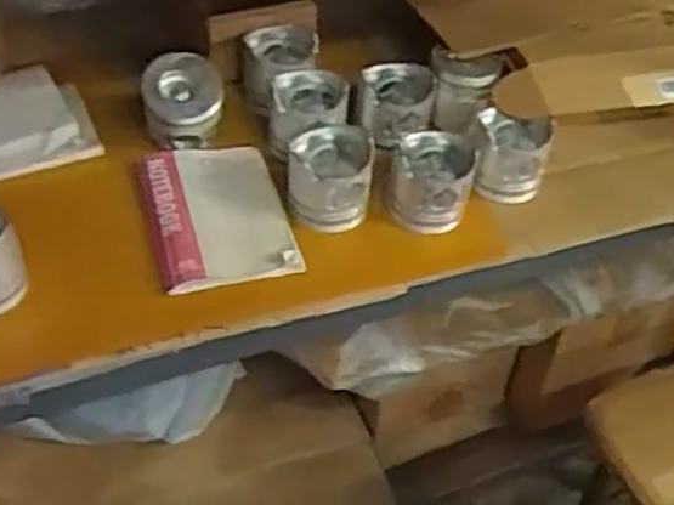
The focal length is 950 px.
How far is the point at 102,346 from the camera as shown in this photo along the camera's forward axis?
36.94 inches

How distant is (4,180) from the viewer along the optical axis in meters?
1.082

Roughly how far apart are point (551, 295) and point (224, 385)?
1.595 ft

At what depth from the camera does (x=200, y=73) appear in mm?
1100

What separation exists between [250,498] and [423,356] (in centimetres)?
33.6

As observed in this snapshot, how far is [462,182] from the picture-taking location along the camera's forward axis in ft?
3.333

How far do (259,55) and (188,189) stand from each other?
0.223 metres

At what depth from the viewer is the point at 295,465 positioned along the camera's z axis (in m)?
1.368

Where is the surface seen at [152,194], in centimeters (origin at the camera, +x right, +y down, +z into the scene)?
(-20.5, -6.4, 106.2)

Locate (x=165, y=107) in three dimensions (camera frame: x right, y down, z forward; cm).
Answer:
(-19.4, -16.4, 107.9)

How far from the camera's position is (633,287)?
1.283 meters

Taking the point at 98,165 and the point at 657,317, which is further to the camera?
the point at 657,317

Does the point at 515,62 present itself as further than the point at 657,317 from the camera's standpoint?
No

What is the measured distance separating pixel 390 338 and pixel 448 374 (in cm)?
27.4

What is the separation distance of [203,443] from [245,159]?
0.484 m

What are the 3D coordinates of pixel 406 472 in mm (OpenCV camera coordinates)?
(105, 334, 1427)

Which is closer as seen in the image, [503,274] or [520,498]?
[503,274]

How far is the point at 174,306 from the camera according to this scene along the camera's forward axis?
97.1 centimetres

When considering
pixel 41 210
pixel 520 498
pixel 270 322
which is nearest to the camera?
pixel 270 322

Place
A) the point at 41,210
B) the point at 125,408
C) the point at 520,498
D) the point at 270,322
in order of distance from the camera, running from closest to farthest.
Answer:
1. the point at 270,322
2. the point at 41,210
3. the point at 125,408
4. the point at 520,498

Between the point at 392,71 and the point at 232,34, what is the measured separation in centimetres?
20.7

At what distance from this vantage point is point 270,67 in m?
1.168

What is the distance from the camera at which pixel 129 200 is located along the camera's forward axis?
1073 mm
